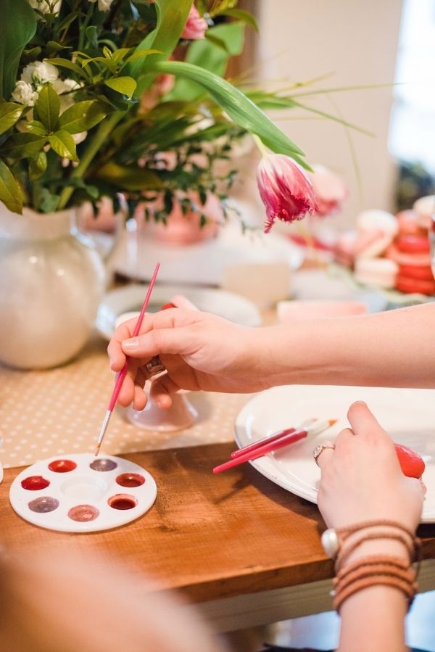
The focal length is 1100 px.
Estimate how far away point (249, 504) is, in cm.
93.9
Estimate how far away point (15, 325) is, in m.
1.138
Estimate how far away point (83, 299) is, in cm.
117.6
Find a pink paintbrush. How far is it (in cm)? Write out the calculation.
Position in the image: (125, 365)
Endpoints: (95, 454), (159, 262)
Span in pixels = sqrt((159 - 95)^2 + (454 - 262)^2) = 202 px
Actual span: about 17.7 cm
Depth = focal length * actual span / span in pixels = 1100 * 17.7 / 202 = 96.4 cm
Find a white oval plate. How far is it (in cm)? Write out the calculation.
Position in the image: (165, 294)
Endpoints: (100, 304), (254, 304)
Span in pixels = 254 - 100 = 154 px
Actual span: about 18.7 cm
Depth = focal length * actual span / span in pixels = 1100 * 18.7 / 154 = 133.6 cm
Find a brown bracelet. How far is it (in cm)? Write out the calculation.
Position in the image: (374, 577)
Endpoints: (333, 583), (415, 571)
Span in pixels = sqrt((415 - 333)^2 + (583 - 571)^2) = 83 px
Actual span: about 6.2 cm
Depth = focal length * actual span / span in pixels = 1100 * 6.2 / 83 = 82.2 cm
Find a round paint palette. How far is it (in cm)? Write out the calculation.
Position in the image: (82, 493)
Endpoints: (9, 494), (156, 490)
Span in pixels = sqrt((156 - 9)^2 + (494 - 490)^2) = 147 px
Actual span: about 12.5 cm
Depth = focal length * actual span / span in pixels = 1100 * 12.5 / 147 = 93.5 cm
